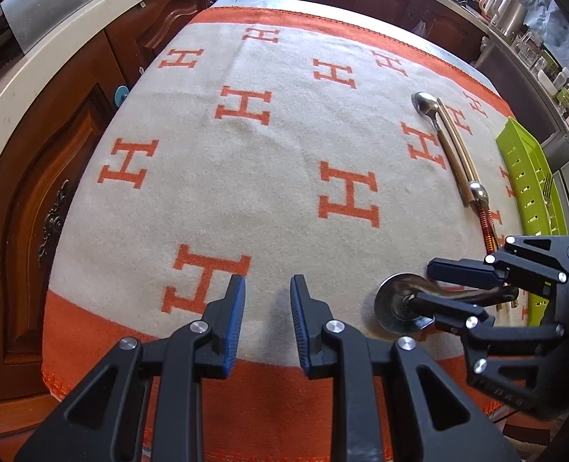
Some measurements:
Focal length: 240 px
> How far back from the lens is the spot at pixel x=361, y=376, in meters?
0.058 m
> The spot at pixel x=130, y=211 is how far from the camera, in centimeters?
14.4 cm
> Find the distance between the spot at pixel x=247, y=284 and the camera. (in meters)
0.140 m
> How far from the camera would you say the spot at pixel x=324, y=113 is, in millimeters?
190 mm
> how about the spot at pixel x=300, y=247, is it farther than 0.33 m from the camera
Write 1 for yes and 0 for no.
0
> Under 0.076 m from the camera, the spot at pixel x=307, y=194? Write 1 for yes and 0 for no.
0
